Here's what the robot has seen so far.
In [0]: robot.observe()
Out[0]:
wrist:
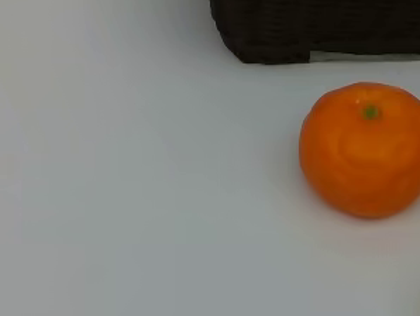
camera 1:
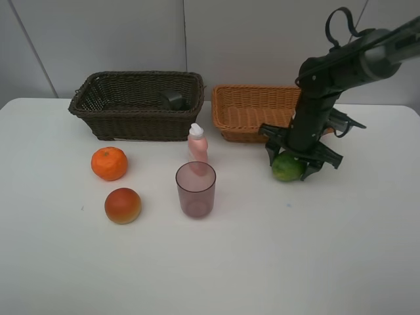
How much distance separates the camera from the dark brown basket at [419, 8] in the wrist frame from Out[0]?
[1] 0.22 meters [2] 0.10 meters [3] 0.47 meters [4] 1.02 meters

3

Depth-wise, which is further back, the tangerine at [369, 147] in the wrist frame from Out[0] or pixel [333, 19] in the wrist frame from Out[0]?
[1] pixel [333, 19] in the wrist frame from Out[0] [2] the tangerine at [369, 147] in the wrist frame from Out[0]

1

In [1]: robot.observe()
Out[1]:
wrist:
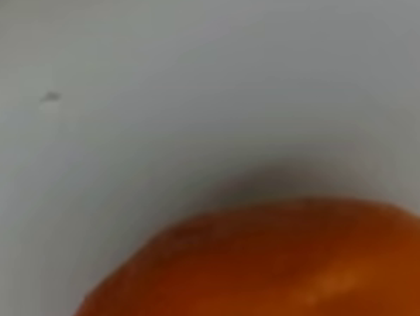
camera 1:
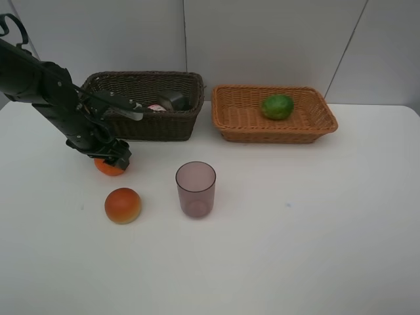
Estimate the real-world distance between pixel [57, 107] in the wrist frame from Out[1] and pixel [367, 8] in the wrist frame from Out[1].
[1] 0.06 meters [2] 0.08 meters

1

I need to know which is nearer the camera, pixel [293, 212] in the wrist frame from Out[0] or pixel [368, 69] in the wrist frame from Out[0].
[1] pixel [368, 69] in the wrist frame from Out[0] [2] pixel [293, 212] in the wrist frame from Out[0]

2

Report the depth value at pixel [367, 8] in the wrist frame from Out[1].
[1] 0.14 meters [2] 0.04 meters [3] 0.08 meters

1

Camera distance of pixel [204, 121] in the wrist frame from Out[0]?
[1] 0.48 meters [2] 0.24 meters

1

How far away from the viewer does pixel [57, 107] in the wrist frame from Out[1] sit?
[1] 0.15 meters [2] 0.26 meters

1

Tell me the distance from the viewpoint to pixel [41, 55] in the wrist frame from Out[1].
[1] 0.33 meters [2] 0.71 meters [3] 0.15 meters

3

